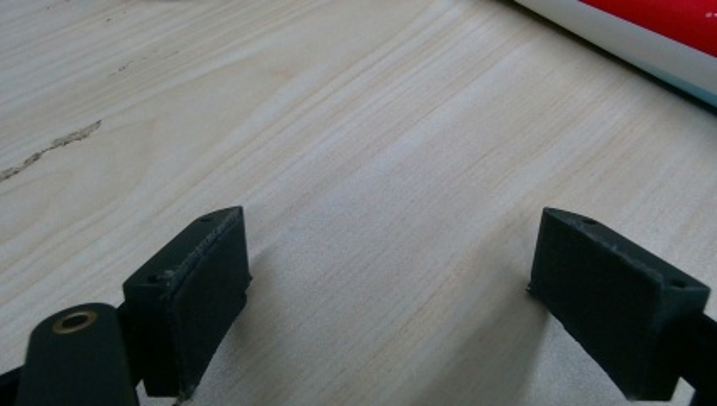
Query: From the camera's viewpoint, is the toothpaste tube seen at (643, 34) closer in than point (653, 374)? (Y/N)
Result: N
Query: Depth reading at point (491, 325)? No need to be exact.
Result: It's about 10cm away.
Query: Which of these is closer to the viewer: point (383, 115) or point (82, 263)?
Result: Point (82, 263) is the nearer one.
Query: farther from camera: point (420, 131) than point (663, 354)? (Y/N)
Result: Y
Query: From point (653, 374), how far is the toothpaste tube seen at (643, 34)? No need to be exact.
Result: I get 12cm.
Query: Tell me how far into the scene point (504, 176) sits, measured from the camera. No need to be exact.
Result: It's roughly 12cm from the lens.
